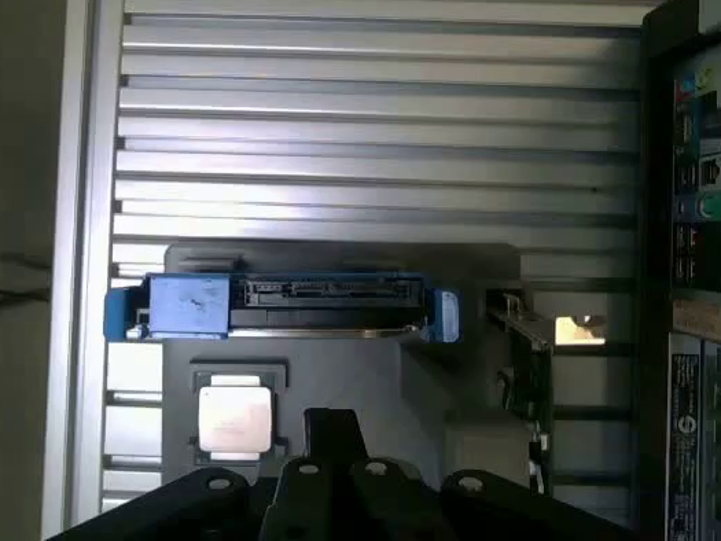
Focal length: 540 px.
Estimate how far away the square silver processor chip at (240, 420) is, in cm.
31.4
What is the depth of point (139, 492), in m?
0.332
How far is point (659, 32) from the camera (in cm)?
31.0
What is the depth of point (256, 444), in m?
0.311
